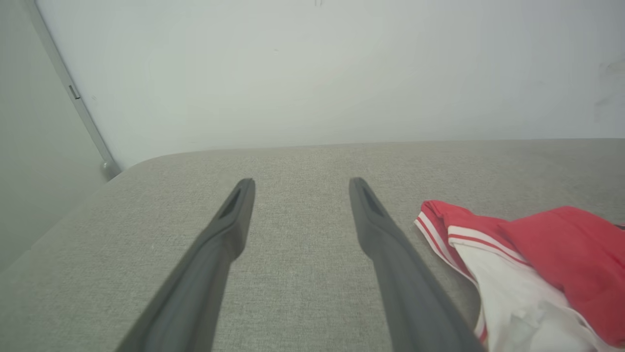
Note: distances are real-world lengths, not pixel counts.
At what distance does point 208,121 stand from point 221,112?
0.166ft

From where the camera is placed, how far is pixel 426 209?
24.8 cm

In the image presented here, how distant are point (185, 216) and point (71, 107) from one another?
64.4cm

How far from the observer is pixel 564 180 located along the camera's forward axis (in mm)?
307

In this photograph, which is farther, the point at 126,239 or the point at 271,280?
the point at 126,239

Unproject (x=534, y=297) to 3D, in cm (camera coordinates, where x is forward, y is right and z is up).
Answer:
(16.2, 15.9, -9.4)

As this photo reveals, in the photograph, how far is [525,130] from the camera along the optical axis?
0.625 metres

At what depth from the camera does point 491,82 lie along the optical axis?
0.568 metres

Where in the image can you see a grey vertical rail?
[73,92]

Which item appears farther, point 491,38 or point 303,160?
point 491,38

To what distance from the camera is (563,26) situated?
0.505m

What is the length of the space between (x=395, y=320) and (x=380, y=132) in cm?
61.2

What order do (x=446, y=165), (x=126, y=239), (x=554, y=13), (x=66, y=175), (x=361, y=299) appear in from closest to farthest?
1. (x=361, y=299)
2. (x=126, y=239)
3. (x=446, y=165)
4. (x=554, y=13)
5. (x=66, y=175)

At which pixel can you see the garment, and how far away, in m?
[532, 259], 0.186 m

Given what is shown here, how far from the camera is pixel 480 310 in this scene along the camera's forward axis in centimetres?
16.8

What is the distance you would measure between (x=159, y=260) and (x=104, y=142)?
71.1 cm

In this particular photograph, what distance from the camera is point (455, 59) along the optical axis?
21.50 inches

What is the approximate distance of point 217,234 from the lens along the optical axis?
74 mm

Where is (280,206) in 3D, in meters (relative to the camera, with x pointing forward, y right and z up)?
(0.298, -0.041, -0.049)
